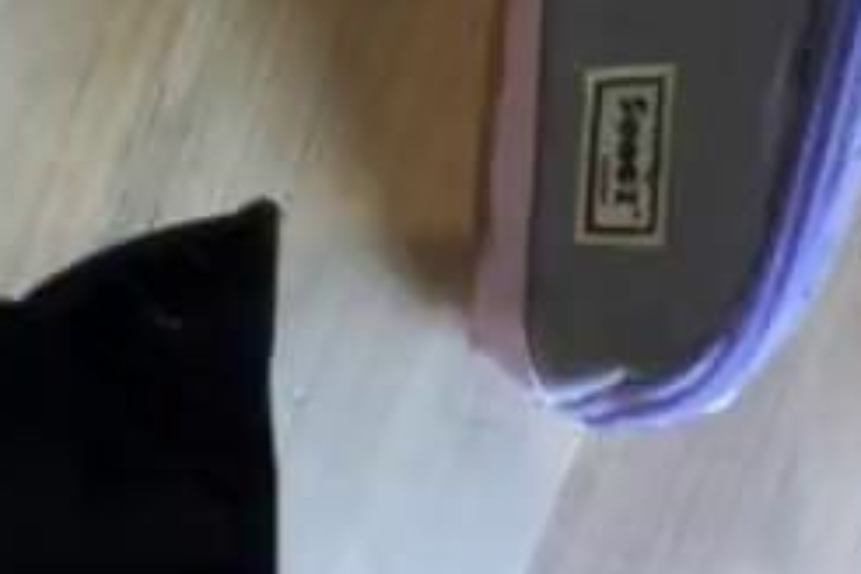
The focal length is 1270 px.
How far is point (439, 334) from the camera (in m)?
0.326
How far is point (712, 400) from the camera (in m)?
0.255
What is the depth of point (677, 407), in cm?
25.9
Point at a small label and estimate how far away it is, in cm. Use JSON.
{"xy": [631, 89], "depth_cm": 27.4}
